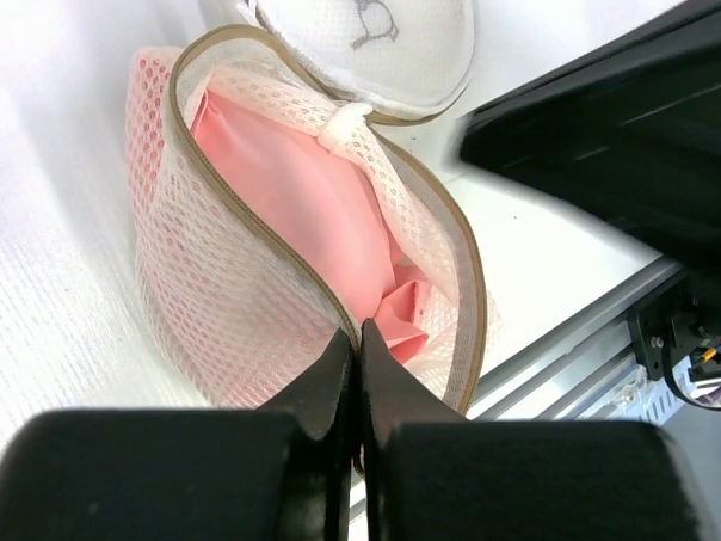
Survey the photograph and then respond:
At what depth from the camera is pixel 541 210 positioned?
0.35m

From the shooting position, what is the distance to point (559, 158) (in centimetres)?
10.9

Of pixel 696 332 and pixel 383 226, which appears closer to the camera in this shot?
pixel 383 226

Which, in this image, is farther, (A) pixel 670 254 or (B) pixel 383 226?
(B) pixel 383 226

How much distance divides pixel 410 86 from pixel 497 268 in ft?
0.45

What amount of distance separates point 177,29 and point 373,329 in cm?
19.1

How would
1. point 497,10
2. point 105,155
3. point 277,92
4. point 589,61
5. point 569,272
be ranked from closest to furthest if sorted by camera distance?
point 589,61
point 277,92
point 105,155
point 497,10
point 569,272

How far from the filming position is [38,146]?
20.3 cm

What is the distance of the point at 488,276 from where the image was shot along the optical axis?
0.33 m

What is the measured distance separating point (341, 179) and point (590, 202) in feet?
0.37

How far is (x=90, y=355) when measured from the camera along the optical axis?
0.21 meters

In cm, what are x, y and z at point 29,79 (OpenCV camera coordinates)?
(-14.4, -8.3, 20.1)

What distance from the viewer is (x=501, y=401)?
334mm

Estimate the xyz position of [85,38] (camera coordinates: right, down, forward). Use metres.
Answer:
(-0.125, -0.106, 0.211)

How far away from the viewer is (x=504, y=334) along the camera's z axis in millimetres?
336

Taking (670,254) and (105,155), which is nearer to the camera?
(670,254)

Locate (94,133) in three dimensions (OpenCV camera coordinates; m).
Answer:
(-0.122, -0.063, 0.213)

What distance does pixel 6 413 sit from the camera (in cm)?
20.0

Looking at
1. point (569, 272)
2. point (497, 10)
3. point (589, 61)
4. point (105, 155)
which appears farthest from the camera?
point (569, 272)

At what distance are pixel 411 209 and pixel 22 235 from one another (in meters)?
0.17

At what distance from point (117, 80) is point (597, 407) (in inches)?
15.91

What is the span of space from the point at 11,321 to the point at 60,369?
0.094 ft

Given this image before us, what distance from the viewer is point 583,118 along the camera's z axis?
10.1 cm
